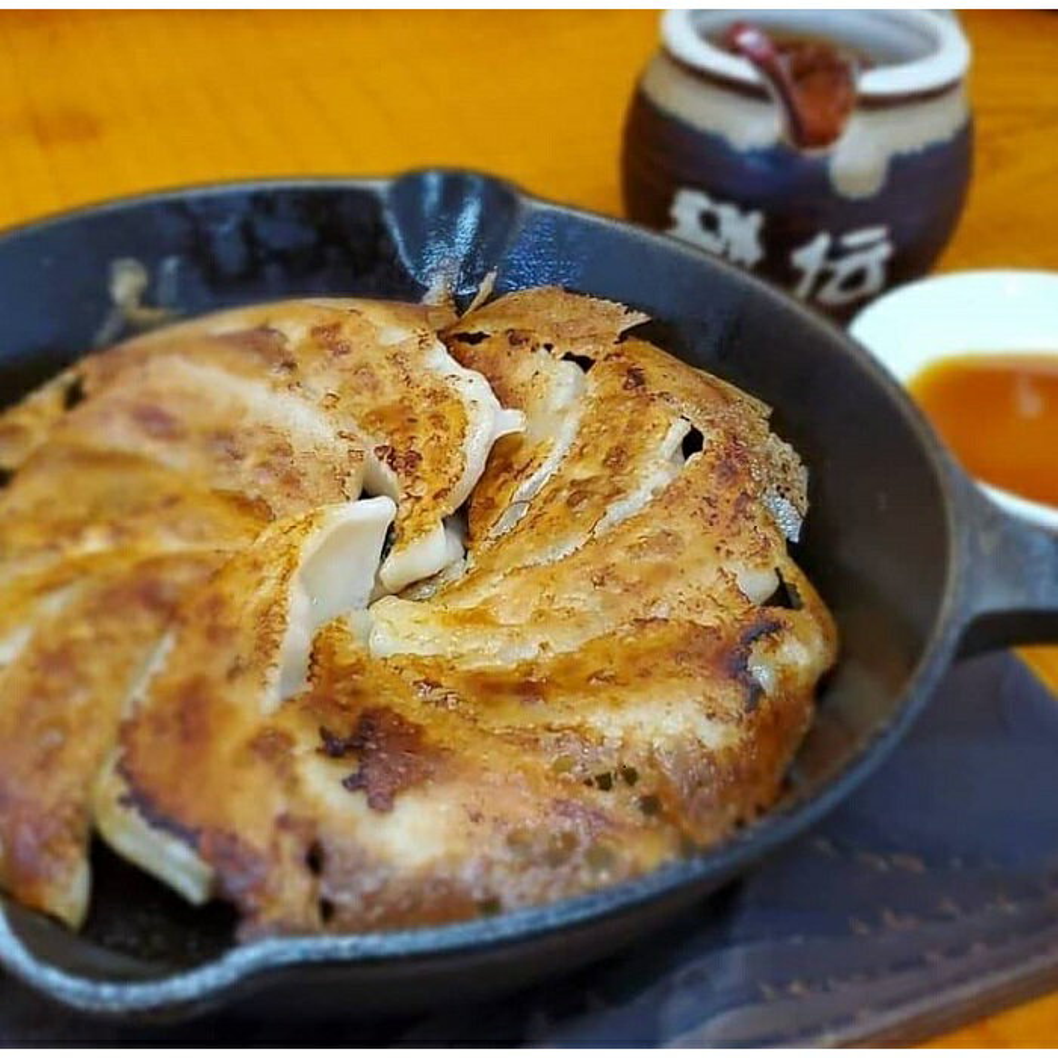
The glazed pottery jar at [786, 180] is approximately 3.3 inches in width.
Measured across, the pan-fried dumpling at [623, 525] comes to 1.5 inches.
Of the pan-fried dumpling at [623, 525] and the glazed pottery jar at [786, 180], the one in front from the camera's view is the pan-fried dumpling.
